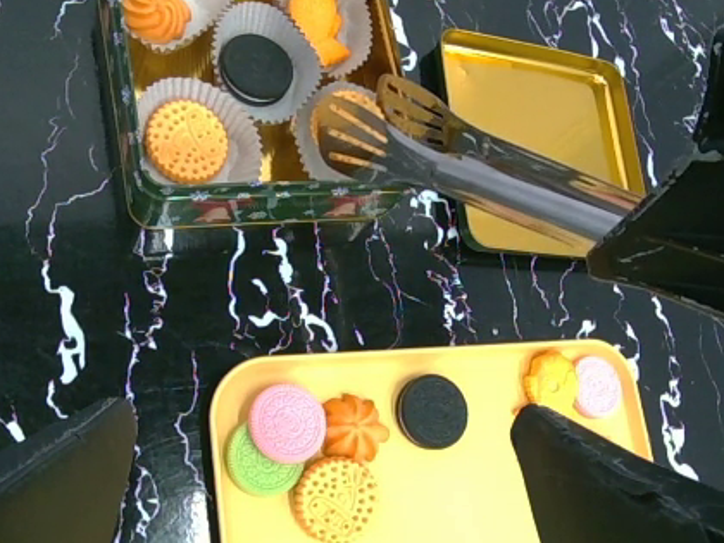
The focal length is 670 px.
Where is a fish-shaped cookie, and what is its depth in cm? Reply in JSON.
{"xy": [316, 18], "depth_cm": 43.9}
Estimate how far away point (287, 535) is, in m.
0.369
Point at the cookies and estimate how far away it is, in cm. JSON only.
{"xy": [254, 69], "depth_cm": 41.5}
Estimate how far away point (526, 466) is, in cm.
14.6
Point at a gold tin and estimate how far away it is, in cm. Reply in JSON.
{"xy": [245, 209], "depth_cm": 38.3}
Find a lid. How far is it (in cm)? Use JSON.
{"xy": [536, 109], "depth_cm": 52.8}
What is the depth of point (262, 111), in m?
0.407
